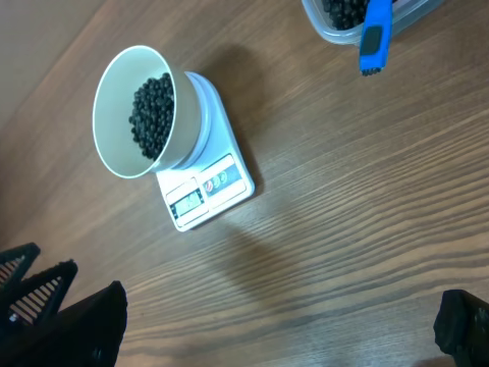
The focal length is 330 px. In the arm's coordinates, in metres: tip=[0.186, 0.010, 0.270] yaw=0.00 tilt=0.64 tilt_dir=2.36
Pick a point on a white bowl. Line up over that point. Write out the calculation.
White bowl: at (140, 64)
Spot straight below the gripper: (416, 219)
Offset right in the picture ≈ -0.342 m
Offset up in the picture ≈ 0.199 m
Picture right, in the arm's axes = (cos(yaw), sin(yaw)) = (cos(0.00), sin(0.00)) = (1.000, 0.000)
Picture up, in the arm's axes = (-sin(yaw), cos(yaw)) = (0.000, 1.000)
Move = offset right * picture right + offset up * picture up = -0.342 * (1.000, 0.000) + 0.199 * (0.000, 1.000) = (-0.342, 0.199) m
Goal = tip + move = (0.186, 0.010) + (-0.342, 0.199) = (-0.156, 0.209) m
Length of the move = sqrt((-0.342)^2 + 0.199^2) = 0.396 m
Lined up before the move (within 0.02 m)? 0.396 >= 0.02, so no
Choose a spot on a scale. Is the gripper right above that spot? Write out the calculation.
Scale: at (207, 184)
Spot straight below the gripper: (416, 219)
Offset right in the picture ≈ -0.272 m
Offset up in the picture ≈ 0.038 m
Picture right, in the arm's axes = (cos(yaw), sin(yaw)) = (cos(0.00), sin(0.00)) = (1.000, 0.000)
Picture up, in the arm's axes = (-sin(yaw), cos(yaw)) = (0.000, 1.000)
Move = offset right * picture right + offset up * picture up = -0.272 * (1.000, 0.000) + 0.038 * (0.000, 1.000) = (-0.272, 0.038) m
Goal = tip + move = (0.186, 0.010) + (-0.272, 0.038) = (-0.086, 0.048) m
Length of the move = sqrt((-0.272)^2 + 0.038^2) = 0.275 m
Lined up (within 0.02 m)? 0.275 >= 0.02, so no
